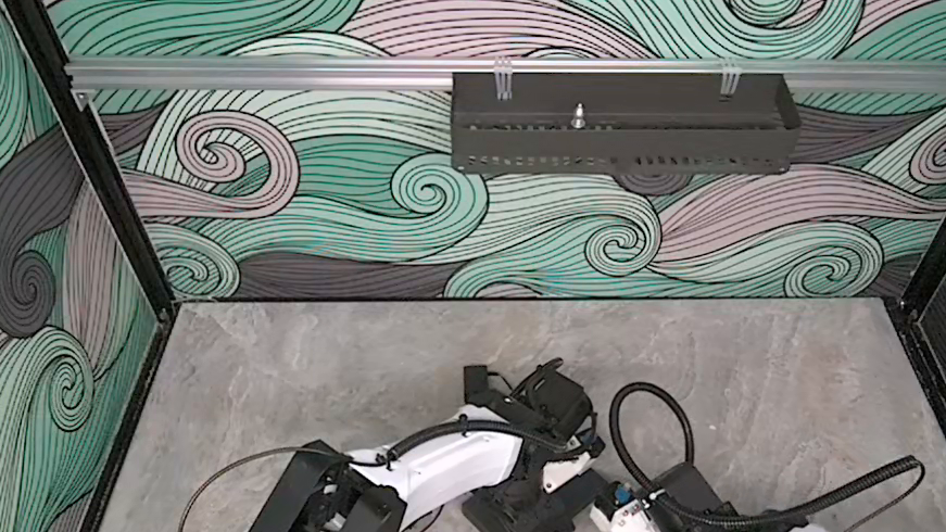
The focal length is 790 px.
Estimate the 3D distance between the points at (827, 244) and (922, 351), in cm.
23.7
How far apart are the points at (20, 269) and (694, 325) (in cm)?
91.6
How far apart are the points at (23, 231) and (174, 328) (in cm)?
31.0
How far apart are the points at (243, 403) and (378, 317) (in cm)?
24.4
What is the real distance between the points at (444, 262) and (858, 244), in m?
0.646
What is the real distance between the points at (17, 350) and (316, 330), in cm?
41.0
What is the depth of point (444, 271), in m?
1.255
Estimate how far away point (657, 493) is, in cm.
71.9
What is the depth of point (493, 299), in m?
1.271
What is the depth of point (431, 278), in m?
1.251
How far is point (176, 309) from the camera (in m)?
1.257
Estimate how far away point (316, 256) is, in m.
1.256
